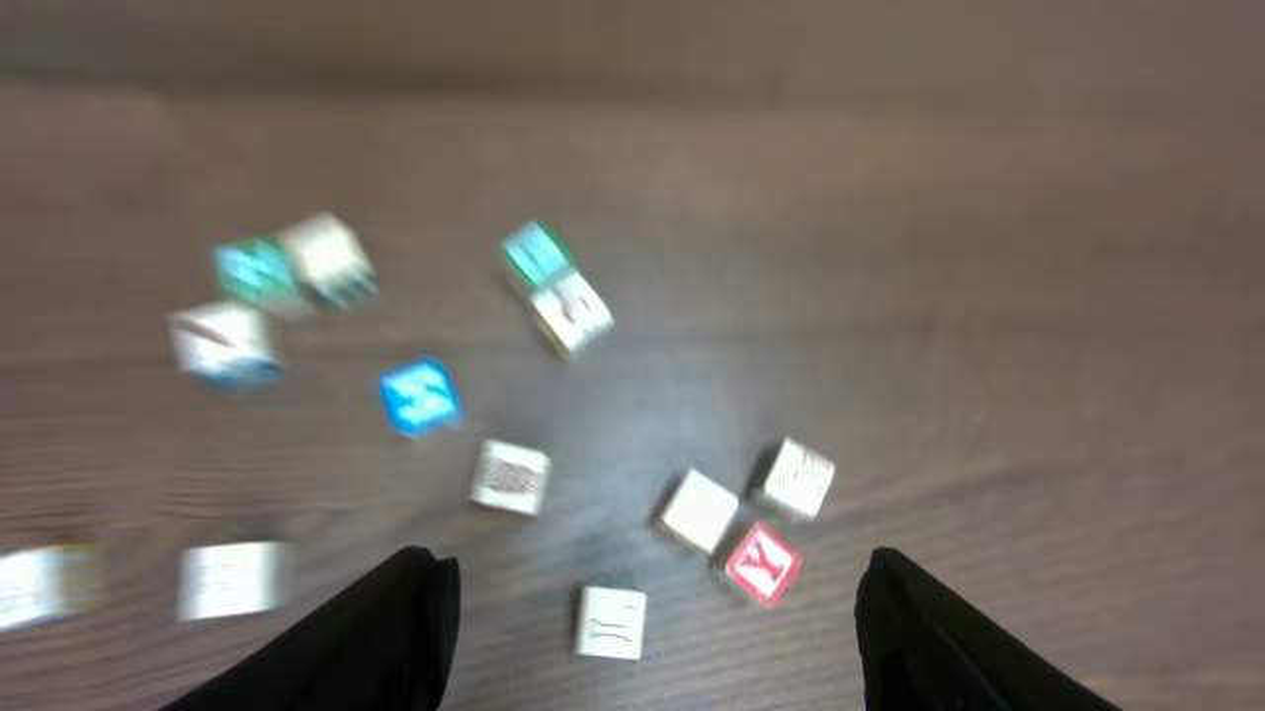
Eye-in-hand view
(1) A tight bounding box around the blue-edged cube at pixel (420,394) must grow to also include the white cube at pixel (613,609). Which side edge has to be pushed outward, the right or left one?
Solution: right
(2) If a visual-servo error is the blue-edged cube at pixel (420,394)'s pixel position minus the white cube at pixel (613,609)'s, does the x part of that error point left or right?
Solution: left
